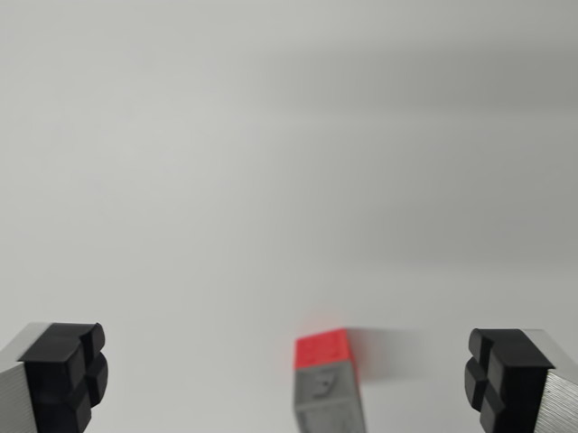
The range from the camera to the bright red top cube @ column 323, row 350 is 45.2 centimetres.
The direct distance between pixel column 418, row 366 and pixel column 316, row 44 works out to 34.0 centimetres.
Weighing pixel column 418, row 366 against pixel column 42, row 75 for camera distance, the nearer is pixel column 42, row 75.
